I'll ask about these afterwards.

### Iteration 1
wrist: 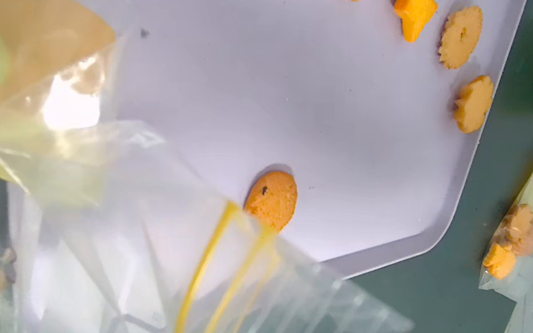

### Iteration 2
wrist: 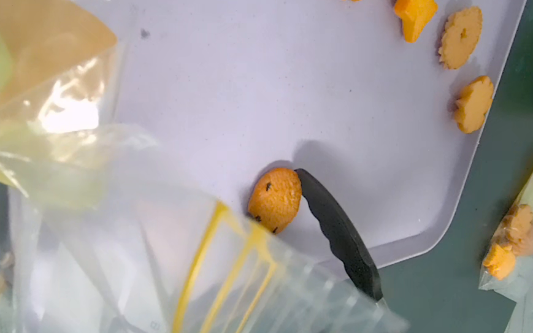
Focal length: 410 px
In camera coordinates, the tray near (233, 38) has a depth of 212 mm.
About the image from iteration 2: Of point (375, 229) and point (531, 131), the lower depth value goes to point (375, 229).
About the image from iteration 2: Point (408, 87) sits 320 mm from the camera.
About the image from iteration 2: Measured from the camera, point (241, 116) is 228 mm away.
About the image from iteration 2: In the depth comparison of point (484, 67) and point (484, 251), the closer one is point (484, 67).
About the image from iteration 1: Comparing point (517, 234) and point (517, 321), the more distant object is point (517, 321).
